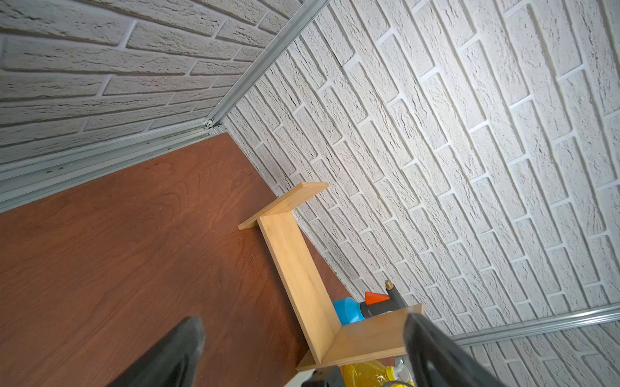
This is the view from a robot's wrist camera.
If I'm looking through this camera, how far away is pixel 296,162? (Unit: millimetres)
roughly 759 mm

How far would I have to move to get from pixel 438,149 to pixel 557,77 in a straight line? (Unit: millimetres)
roughly 260 mm

Find the distance between pixel 462,300 and the camera. (Unit: millimetres)
roughly 806 mm

pixel 309,172 further than 400 mm from cam
yep

Is the camera closer to pixel 392,244 than to pixel 557,77?
nope

I'd like the distance from the camera to pixel 438,149. (Unit: millimetres)
roughly 619 mm

